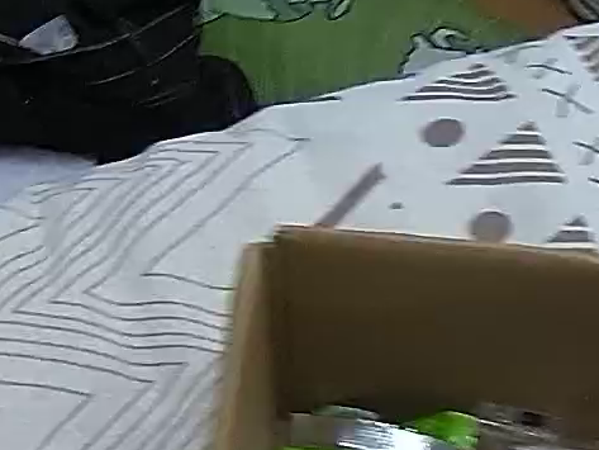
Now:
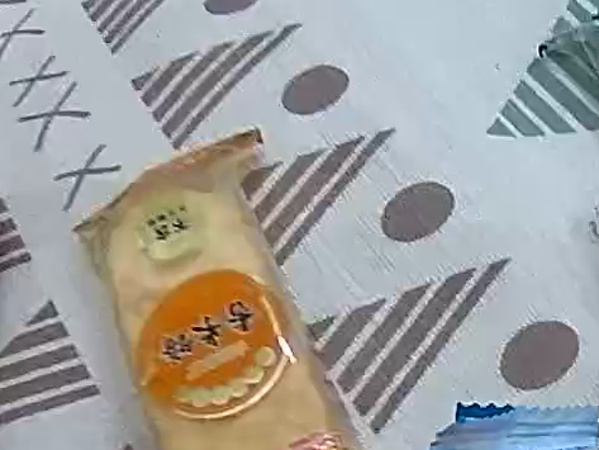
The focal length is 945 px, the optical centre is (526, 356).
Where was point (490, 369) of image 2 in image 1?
out of view
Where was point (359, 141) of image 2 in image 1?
out of view
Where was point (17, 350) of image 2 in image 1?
out of view
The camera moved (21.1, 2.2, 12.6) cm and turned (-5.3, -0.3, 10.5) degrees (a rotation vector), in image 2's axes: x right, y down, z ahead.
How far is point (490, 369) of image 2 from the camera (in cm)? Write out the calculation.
Same point in image 1: out of view, so can't triangulate
Depth by eye ≈ 20.4 cm
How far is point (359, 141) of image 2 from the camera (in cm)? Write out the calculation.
Same point in image 1: out of view, so can't triangulate
Depth by eye ≈ 22.9 cm
